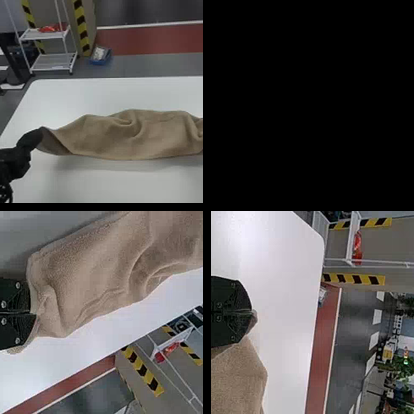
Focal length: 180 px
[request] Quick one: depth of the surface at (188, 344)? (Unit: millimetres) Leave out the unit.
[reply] 2353
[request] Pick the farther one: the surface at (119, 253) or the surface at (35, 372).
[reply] surface at (35, 372)
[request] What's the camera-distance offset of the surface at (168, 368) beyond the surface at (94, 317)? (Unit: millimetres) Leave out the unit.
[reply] 1770
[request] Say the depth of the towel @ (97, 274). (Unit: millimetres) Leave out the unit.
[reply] 304
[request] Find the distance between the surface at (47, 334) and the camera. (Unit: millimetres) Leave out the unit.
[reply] 310
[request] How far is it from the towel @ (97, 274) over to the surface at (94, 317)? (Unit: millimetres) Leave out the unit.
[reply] 96
